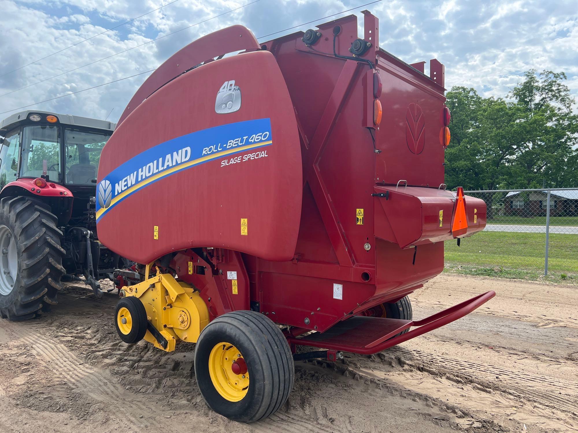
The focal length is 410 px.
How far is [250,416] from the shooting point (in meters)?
2.85

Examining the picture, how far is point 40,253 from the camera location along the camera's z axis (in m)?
5.17

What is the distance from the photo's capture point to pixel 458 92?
3597 cm

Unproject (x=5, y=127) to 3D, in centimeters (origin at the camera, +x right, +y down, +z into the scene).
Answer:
(-433, -136, 634)

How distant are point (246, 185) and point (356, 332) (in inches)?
62.1

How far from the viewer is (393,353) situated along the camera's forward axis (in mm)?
4230

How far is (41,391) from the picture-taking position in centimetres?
348

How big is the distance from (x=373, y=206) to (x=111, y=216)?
108 inches

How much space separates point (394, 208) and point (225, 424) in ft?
6.31

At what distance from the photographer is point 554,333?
193 inches

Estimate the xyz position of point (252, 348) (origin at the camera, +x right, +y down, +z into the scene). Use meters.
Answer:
(-0.24, 0.89, 2.79)

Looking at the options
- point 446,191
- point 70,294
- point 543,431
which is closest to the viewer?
point 543,431

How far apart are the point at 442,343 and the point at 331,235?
94.2 inches

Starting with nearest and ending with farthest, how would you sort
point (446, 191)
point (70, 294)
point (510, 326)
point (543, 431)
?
point (543, 431) → point (446, 191) → point (510, 326) → point (70, 294)

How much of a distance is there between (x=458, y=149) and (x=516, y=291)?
26.1 meters

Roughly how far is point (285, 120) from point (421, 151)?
1.34 m

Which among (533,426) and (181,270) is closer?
(533,426)

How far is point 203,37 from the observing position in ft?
11.3

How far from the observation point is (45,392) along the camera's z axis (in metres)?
3.47

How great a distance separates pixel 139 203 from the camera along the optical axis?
3.81 m

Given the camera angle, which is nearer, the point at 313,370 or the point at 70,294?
the point at 313,370

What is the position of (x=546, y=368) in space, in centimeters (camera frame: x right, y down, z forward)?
(242, 143, 390)

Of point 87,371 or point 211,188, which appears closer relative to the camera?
point 211,188
